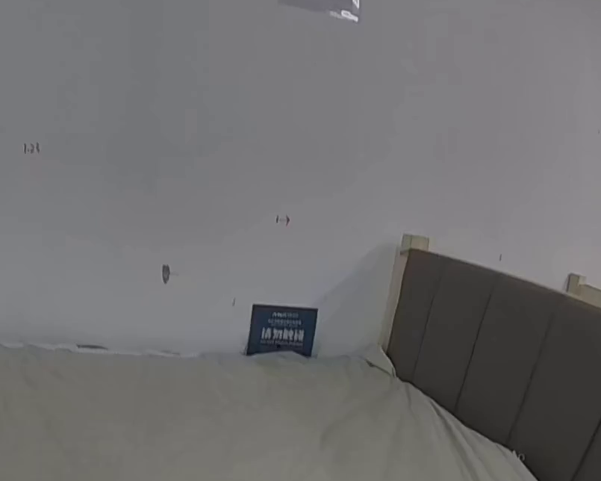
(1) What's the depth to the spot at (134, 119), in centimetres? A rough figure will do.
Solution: 91 centimetres
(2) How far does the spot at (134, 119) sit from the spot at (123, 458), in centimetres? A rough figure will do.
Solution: 74 centimetres
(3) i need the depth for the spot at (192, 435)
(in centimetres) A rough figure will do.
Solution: 57 centimetres
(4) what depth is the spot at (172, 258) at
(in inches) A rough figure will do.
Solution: 38 inches
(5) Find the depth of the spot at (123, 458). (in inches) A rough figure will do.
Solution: 19 inches
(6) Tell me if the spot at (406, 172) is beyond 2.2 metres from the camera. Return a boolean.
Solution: False
